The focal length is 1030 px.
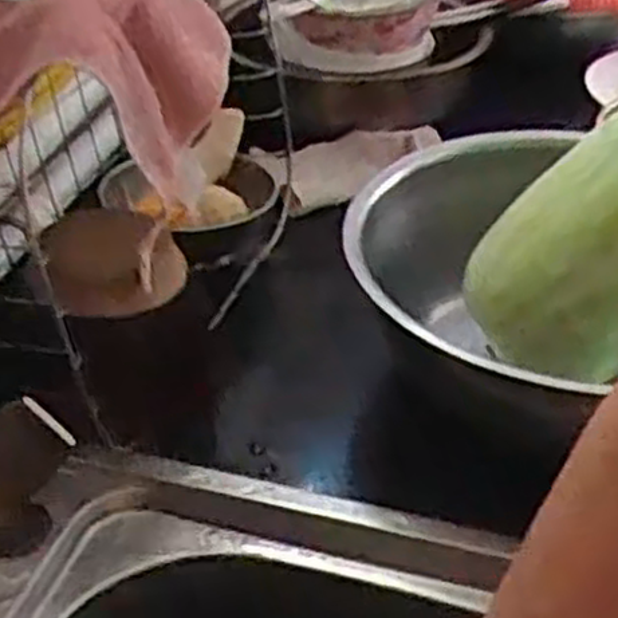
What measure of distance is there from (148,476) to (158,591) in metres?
0.06

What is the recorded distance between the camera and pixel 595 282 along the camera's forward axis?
54.5 cm

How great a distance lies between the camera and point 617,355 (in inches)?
22.04

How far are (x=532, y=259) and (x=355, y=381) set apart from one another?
0.491 feet

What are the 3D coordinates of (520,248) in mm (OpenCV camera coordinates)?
(115, -33, 562)

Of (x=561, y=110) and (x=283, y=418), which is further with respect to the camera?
(x=561, y=110)

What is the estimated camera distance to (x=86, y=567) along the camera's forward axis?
52.8 centimetres

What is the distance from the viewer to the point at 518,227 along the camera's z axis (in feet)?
1.87

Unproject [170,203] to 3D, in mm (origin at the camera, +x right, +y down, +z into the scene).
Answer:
(-75, -57, 559)

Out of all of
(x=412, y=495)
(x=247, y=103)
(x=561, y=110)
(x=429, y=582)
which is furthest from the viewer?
(x=561, y=110)

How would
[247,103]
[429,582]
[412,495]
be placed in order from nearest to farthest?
[429,582]
[412,495]
[247,103]

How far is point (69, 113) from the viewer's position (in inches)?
26.63

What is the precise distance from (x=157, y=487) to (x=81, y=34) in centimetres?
23.5

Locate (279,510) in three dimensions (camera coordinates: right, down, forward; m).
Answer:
(-0.016, 0.106, 0.539)

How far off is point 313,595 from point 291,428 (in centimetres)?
12.7

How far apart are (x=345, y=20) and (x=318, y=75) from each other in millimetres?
52

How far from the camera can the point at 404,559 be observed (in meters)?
0.52

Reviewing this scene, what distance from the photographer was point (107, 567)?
20.82 inches

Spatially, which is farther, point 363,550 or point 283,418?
point 283,418

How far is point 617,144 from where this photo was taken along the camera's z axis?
548 mm

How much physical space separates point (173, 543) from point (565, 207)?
27.4cm

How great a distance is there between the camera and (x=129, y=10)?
52.6 centimetres

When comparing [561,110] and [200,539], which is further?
[561,110]
